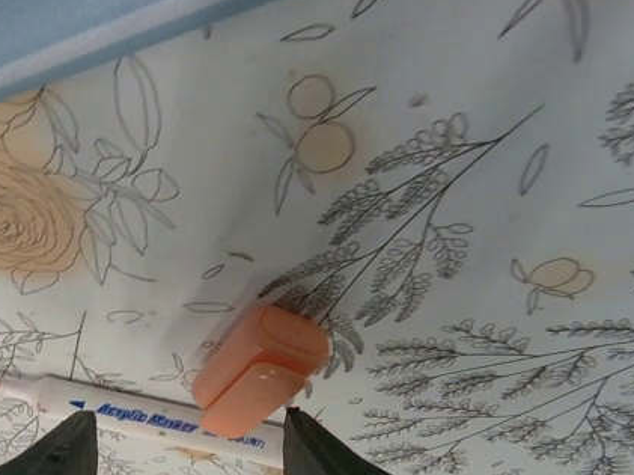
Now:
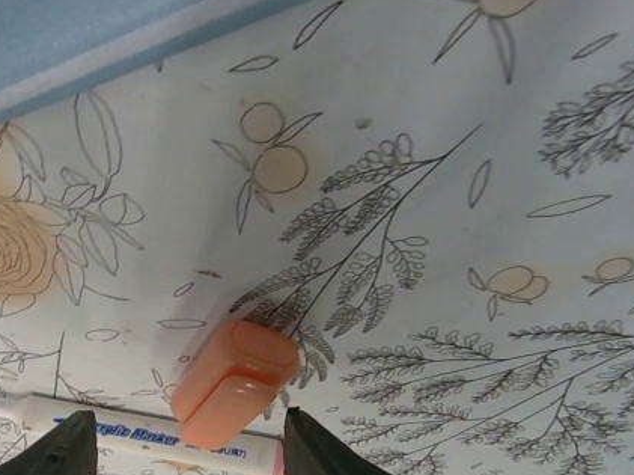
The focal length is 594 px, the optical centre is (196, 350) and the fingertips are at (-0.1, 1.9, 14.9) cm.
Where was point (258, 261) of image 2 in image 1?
[293, 244]
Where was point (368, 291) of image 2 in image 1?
[404, 280]
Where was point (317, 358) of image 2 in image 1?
[345, 347]
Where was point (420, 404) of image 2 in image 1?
[447, 399]
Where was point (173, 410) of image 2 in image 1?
[194, 397]
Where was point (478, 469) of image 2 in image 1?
[499, 468]
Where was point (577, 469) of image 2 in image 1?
[601, 471]
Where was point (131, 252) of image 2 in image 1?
[162, 231]
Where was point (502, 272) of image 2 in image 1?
[546, 264]
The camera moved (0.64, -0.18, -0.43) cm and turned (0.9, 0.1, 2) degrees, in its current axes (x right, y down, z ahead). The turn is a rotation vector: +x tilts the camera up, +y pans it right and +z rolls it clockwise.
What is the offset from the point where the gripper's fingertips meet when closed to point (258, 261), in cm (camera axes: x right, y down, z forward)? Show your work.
In image 1: (293, 244)
Lens distortion: small
Corrected for the turn = (293, 244) rotated by (-0.9, -0.1, -2) degrees = (288, 250)
Parallax in x = 288 - 258 = 30 px
Pixels from centre = 288 - 196 = 92 px
Depth = (focal length · move right - pixels from centre · move ahead) / parallax = (594 · 0.64 - 92 · (-0.43)) / 30 = (380.16 - (-39.56)) / 30 = 419.72 / 30 = 14.0 cm
Right of the camera = (x - centre x) · depth / focal length = (258 - 196) · 14.0 / 594 = 1.5 cm
Down from the camera = (y - centre y) · depth / focal length = (261 - 350) · 14.0 / 594 = -2.1 cm
From the fingertips = (right, down, depth) - fingertips = (1.5, -2.1, 14.0) - (-0.1, 1.9, 14.9) = (1.6, -4.0, -0.9) cm
Would closing now pinch that exact spot? no
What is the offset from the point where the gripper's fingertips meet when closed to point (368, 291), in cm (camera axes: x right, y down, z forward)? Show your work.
In image 1: (404, 280)
Lens distortion: small
Corrected for the turn = (404, 280) rotated by (-0.9, -0.1, -2) degrees = (400, 282)
Parallax in x = 400 - 368 = 32 px
Pixels from centre = 400 - 196 = 204 px
Depth = (focal length · move right - pixels from centre · move ahead) / parallax = (594 · 0.64 - 204 · (-0.43)) / 32 = (380.16 - (-87.72)) / 32 = 467.88 / 32 = 14.6 cm
Right of the camera = (x - centre x) · depth / focal length = (368 - 196) · 14.6 / 594 = 4.2 cm
Down from the camera = (y - centre y) · depth / focal length = (291 - 350) · 14.6 / 594 = -1.5 cm
From the fingertips = (right, down, depth) - fingertips = (4.2, -1.5, 14.6) - (-0.1, 1.9, 14.9) = (4.3, -3.4, -0.3) cm
Would closing now pinch that exact spot? no
